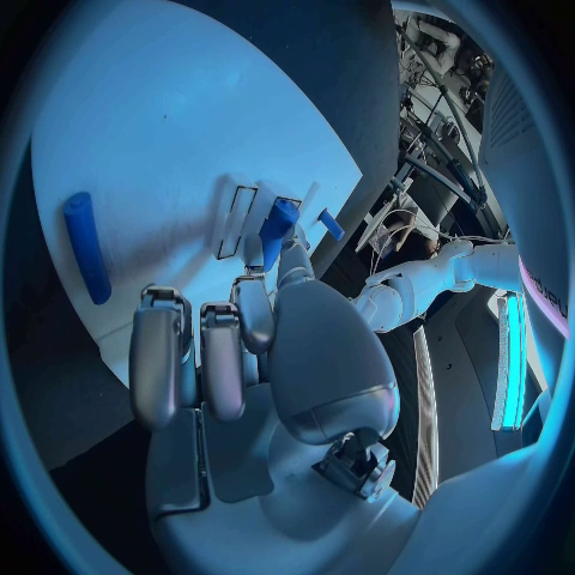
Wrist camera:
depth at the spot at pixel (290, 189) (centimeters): 15.0
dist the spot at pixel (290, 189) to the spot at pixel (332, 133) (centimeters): 6.6
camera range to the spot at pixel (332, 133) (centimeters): 13.1
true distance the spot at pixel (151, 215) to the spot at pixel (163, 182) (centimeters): 1.7
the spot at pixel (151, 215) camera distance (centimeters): 7.1
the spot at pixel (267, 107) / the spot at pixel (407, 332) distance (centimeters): 330.7
